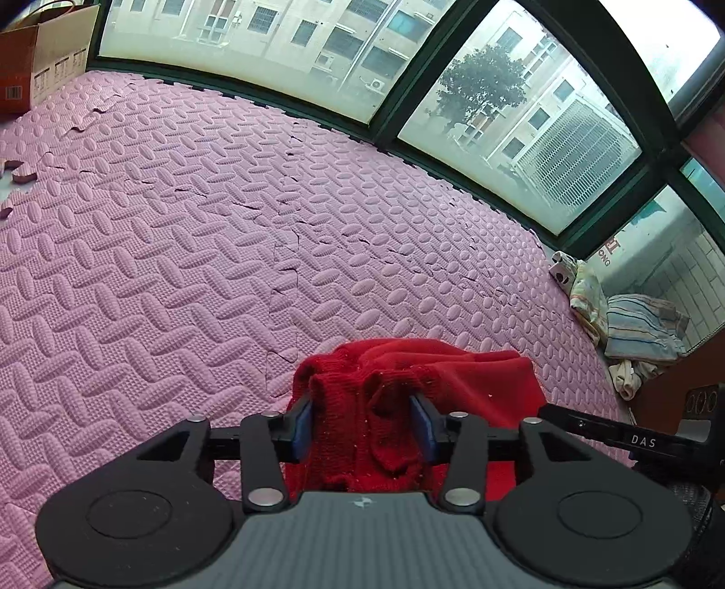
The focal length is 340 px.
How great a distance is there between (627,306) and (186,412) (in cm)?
83.3

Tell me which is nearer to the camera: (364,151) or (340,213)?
(340,213)

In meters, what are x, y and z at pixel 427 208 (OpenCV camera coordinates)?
(0.095, -0.168, 0.489)

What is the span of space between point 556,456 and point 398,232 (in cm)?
36.3

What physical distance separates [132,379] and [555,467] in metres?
0.214

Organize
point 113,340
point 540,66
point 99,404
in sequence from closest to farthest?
point 99,404
point 113,340
point 540,66

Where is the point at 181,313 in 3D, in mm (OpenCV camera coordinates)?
(-128, -4, 211)

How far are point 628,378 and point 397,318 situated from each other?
0.520 m

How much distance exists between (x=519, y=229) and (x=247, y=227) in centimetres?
63.4

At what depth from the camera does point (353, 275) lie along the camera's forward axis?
1.053 feet

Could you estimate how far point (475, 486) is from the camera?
62 millimetres

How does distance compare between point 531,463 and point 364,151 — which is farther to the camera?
point 364,151

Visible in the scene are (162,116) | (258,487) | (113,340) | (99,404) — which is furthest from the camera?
(162,116)

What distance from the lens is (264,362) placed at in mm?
224

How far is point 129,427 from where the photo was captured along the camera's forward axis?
15.1cm

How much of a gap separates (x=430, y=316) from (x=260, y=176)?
0.797ft

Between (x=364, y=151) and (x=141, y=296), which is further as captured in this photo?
(x=364, y=151)

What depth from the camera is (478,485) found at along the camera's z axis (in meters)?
0.063

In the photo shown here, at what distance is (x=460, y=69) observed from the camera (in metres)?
0.473

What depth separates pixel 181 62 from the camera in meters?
0.395

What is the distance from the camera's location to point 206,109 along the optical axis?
37.0cm

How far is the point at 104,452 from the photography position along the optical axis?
135 millimetres

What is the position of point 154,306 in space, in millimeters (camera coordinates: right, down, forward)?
(-146, -9, 201)
